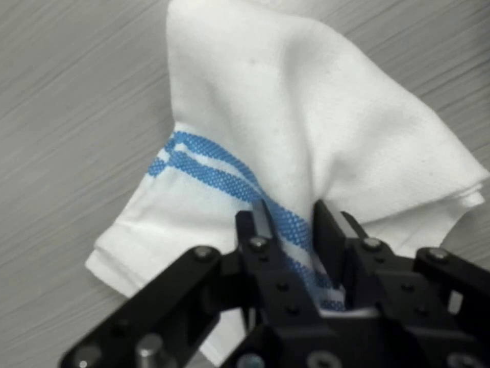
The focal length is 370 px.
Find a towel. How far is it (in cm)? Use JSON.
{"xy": [301, 129], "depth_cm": 14.8}
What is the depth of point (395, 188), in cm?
15.0
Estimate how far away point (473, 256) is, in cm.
16.9
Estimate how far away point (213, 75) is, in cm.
14.8
